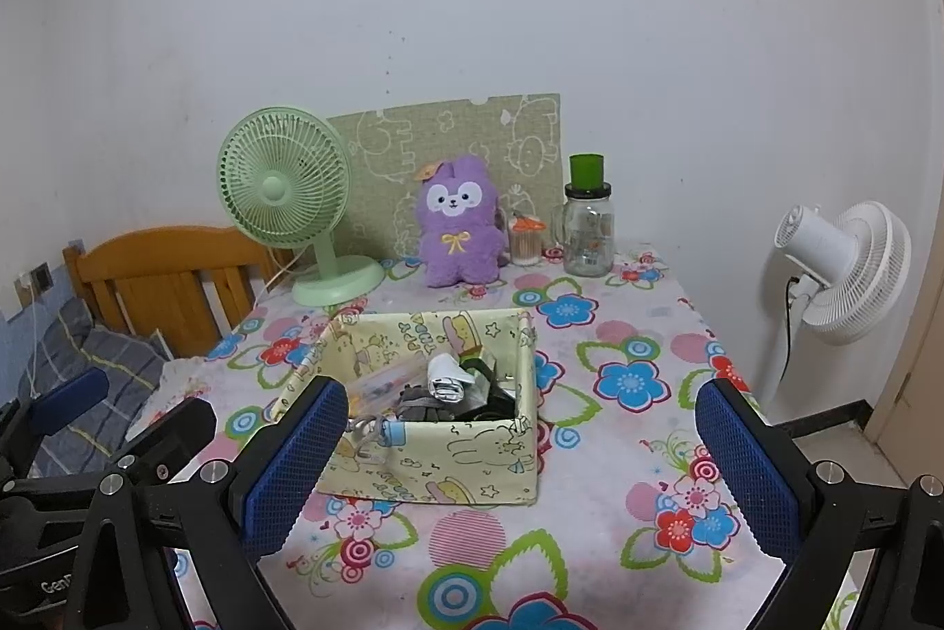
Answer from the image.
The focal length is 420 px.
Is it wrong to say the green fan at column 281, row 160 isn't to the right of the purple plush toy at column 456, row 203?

No.

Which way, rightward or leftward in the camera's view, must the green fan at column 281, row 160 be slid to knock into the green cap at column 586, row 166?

Rightward.

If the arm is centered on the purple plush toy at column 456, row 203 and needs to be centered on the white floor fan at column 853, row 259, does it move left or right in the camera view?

Right.

